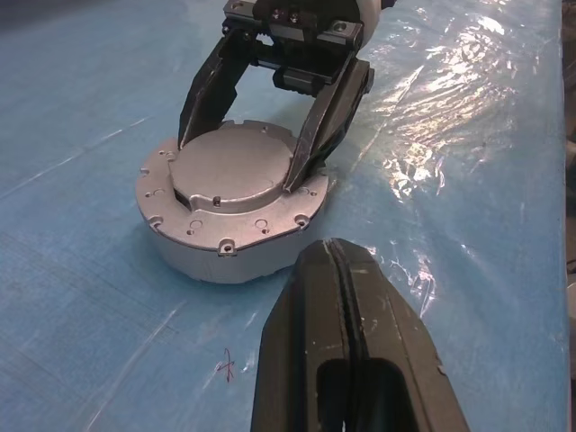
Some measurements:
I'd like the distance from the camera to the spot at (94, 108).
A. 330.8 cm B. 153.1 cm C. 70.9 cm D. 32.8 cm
D
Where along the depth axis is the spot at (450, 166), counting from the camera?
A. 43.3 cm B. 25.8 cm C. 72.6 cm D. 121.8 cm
B
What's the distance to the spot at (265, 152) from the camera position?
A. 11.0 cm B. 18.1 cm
B
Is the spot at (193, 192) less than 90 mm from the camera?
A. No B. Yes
A
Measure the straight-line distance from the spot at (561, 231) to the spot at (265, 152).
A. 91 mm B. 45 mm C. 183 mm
C
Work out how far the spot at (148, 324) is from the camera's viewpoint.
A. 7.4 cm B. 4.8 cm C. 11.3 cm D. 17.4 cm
D
